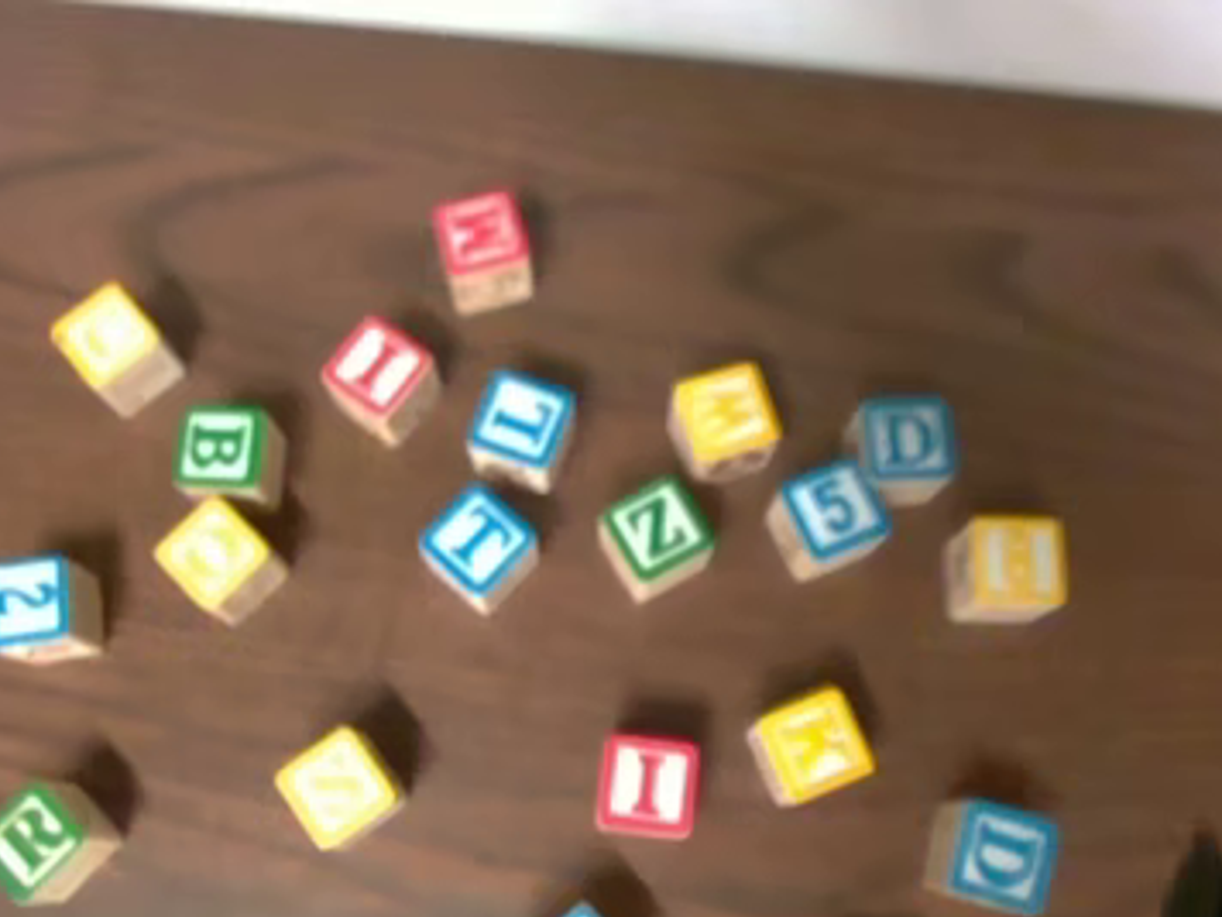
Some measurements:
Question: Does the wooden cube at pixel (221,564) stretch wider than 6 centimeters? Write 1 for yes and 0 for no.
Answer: 0

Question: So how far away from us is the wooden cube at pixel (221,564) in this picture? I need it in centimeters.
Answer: about 38.4 centimeters

